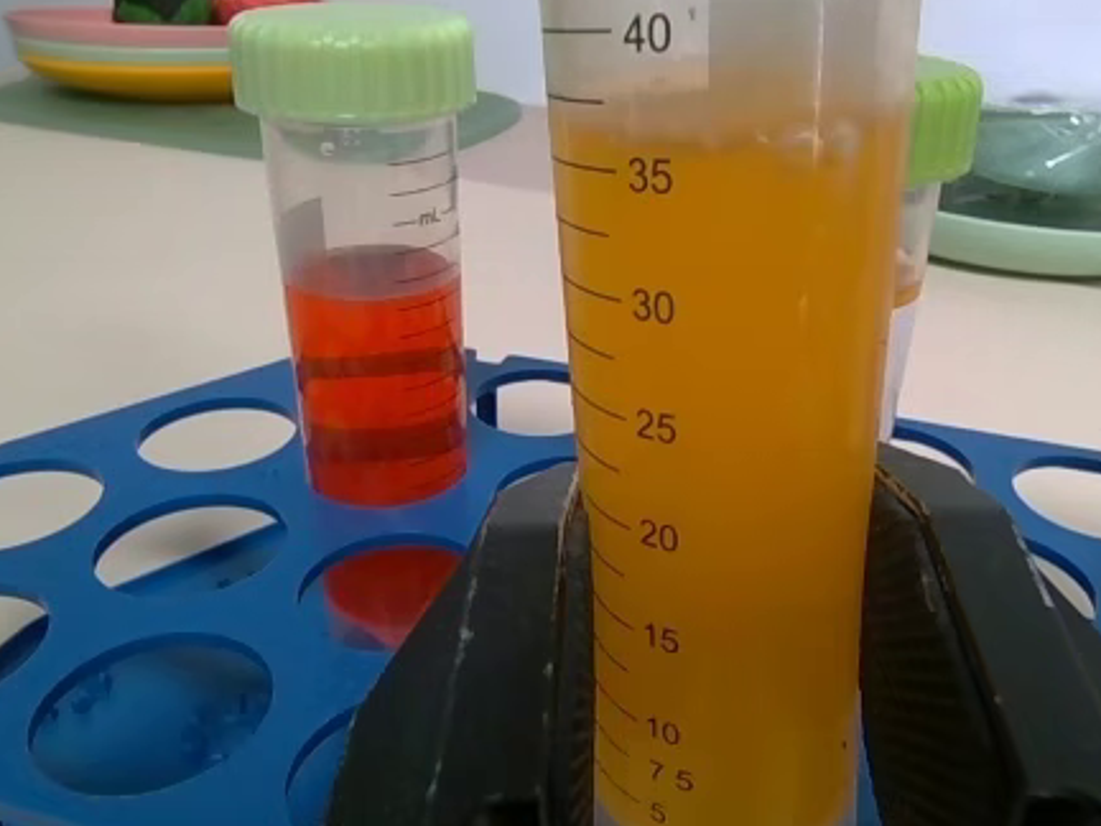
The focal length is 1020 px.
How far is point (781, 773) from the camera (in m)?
0.09
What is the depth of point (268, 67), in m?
0.15
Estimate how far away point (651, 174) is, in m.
0.07
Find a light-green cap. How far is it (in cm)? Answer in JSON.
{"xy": [350, 65], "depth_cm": 14.9}
